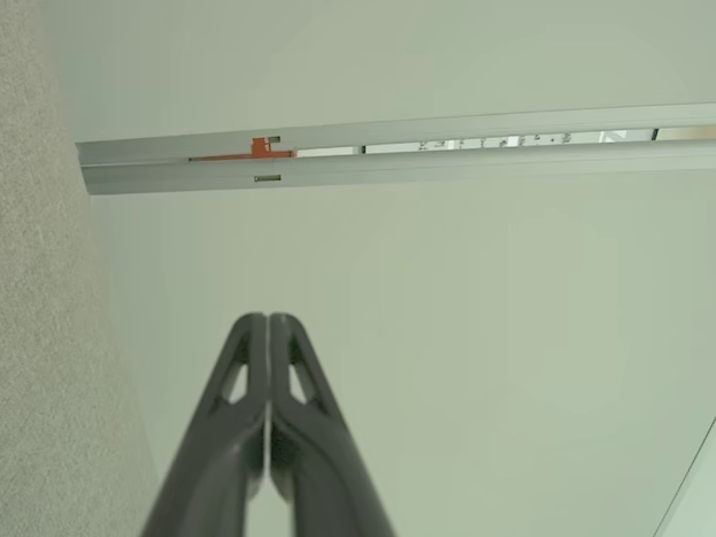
Checking: how far is point (545,363) from my camera right now?

100.1 centimetres.

Depth to point (270,378), please.

8.4 centimetres.

Straight-line distance, point (466,445) to point (182,329)?

57.6 centimetres.

Check which of point (466,445) and point (493,291) is farther from the camera.

Point (466,445).

